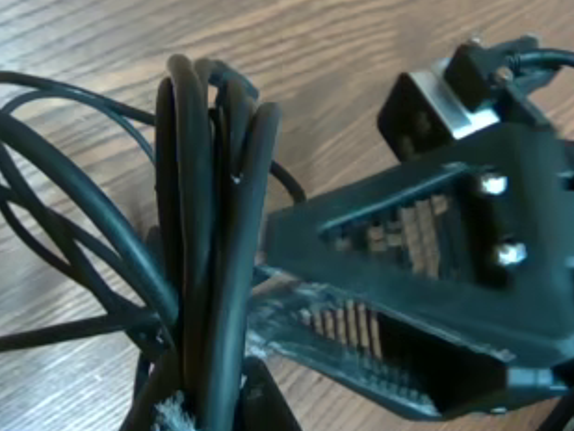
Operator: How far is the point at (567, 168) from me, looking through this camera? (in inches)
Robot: about 6.9in
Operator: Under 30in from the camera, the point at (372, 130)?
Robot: yep
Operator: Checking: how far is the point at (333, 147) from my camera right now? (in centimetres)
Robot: about 37.8cm
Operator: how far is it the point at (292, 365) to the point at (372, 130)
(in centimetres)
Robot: about 15.6cm
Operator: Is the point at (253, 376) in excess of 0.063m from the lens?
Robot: yep
